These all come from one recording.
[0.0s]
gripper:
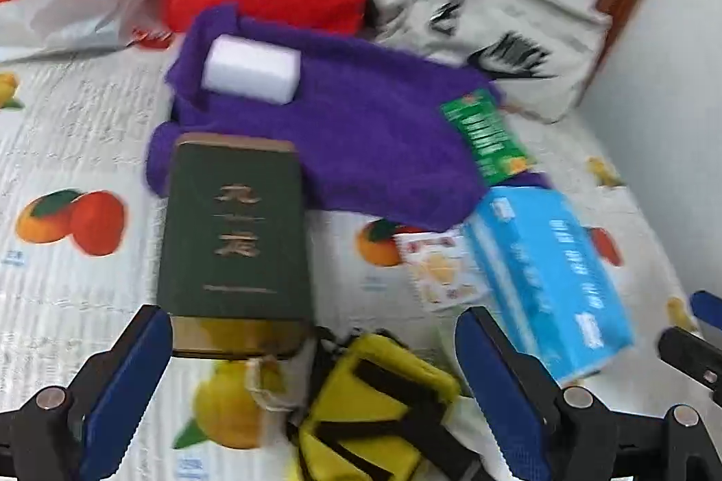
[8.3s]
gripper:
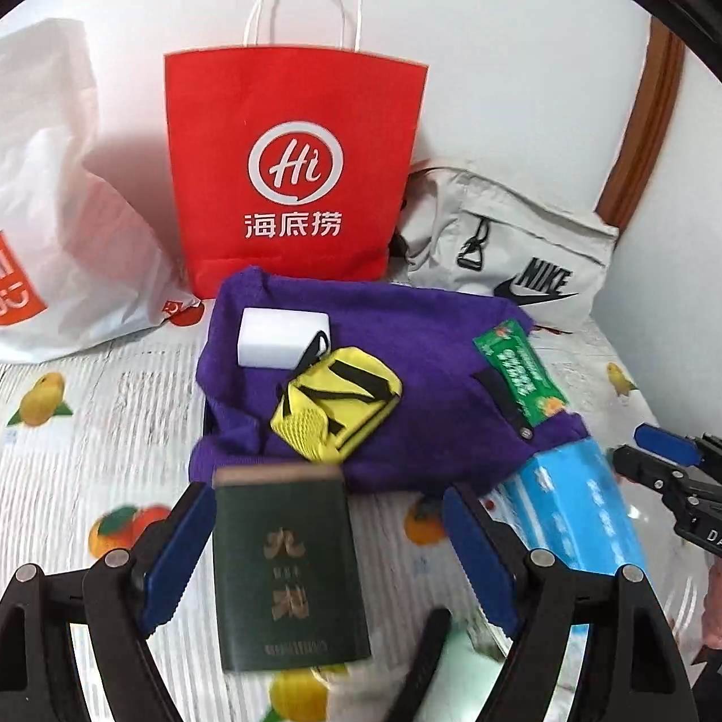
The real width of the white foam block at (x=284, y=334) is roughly 2.2 inches.
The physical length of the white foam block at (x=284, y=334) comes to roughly 3.2 inches.
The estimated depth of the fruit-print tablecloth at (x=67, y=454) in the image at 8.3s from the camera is 9.4 inches.
